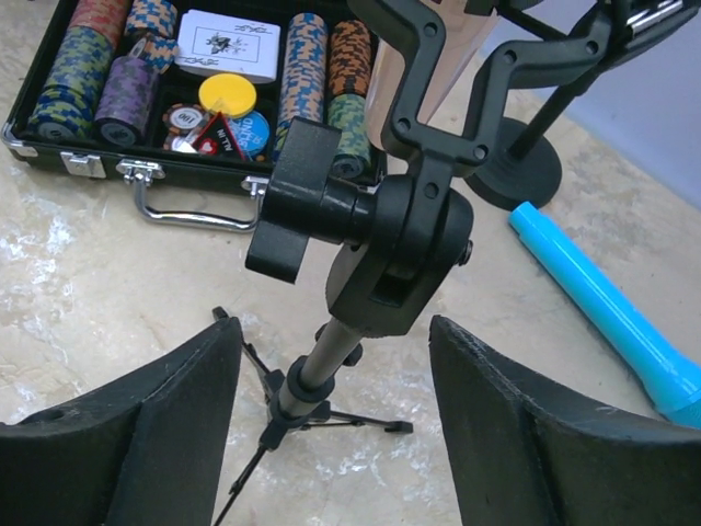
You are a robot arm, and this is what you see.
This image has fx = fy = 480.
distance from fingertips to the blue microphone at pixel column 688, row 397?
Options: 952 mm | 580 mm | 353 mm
353 mm
